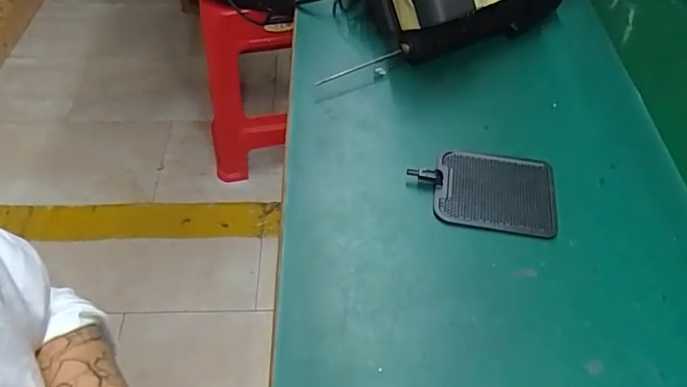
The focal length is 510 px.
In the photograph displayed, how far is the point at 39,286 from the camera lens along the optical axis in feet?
1.10

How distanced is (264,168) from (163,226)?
0.32m

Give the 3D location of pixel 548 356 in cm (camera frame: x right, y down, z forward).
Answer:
(14.0, 11.2, 34.6)

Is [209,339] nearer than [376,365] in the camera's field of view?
No

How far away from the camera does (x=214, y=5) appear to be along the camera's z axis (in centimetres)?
106.0

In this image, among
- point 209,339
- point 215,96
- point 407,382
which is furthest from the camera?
point 215,96

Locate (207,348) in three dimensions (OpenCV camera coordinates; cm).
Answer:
(-31.0, 35.4, 115.5)

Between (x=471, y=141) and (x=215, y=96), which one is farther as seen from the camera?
(x=215, y=96)

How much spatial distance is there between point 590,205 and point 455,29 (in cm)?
21.3

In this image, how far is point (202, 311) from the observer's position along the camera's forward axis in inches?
45.92

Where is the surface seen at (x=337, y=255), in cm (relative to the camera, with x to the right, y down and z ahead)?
(-0.5, 4.8, 39.2)

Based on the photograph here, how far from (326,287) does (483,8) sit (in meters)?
0.31

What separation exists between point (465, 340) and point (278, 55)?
54.20 inches

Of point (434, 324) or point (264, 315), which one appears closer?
point (434, 324)

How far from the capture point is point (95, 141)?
153.7 centimetres

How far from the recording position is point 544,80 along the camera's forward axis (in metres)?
0.52

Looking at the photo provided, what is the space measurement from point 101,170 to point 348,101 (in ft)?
4.05

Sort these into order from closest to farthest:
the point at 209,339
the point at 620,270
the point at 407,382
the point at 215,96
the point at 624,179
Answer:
the point at 407,382 < the point at 620,270 < the point at 624,179 < the point at 209,339 < the point at 215,96

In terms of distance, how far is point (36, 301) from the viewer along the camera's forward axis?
326 mm

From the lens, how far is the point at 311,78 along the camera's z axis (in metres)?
0.49

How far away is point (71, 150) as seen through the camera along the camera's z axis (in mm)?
1543

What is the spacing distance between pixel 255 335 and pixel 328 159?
0.81 meters

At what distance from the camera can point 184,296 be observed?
3.883 ft
